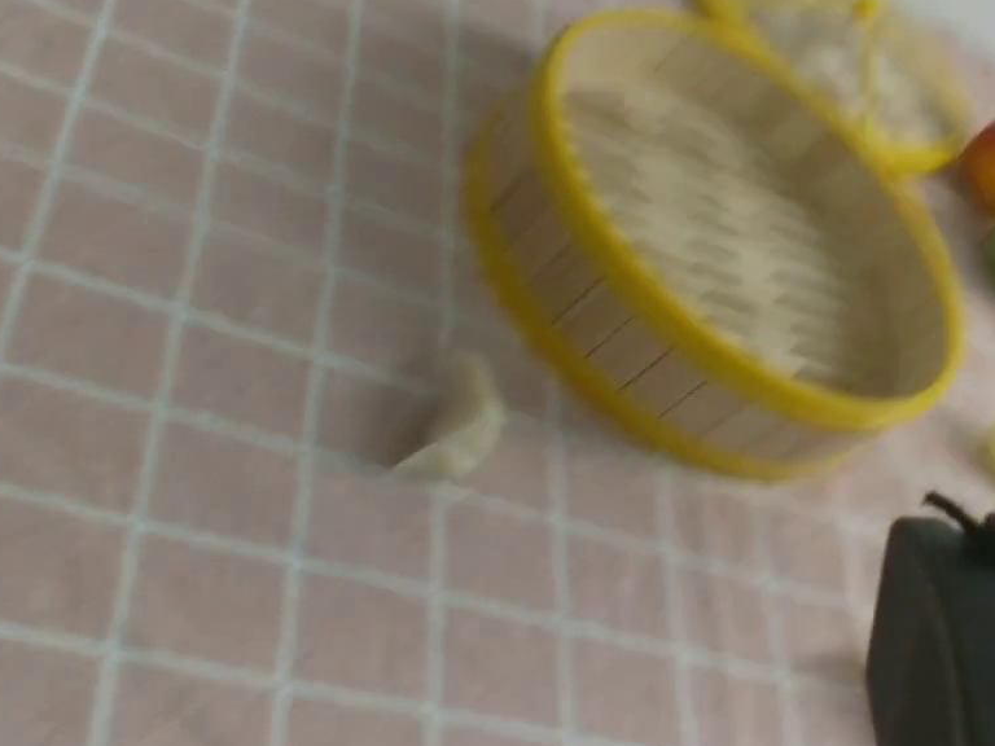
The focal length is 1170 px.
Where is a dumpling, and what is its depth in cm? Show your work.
Position in the image: (459, 429)
Edges: (437, 414), (493, 448)
Size in the image = √((493 − 437)² + (448 − 414)²) = 66 px
Physical size ≈ 2.5 cm
Depth = focal length × physical size ÷ size in the image = 1170 × 2.5 ÷ 66 = 44.3 cm
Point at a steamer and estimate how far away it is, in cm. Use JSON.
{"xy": [579, 310], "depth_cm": 44.3}
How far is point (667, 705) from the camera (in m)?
0.426
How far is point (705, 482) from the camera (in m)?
0.506
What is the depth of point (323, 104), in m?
0.505
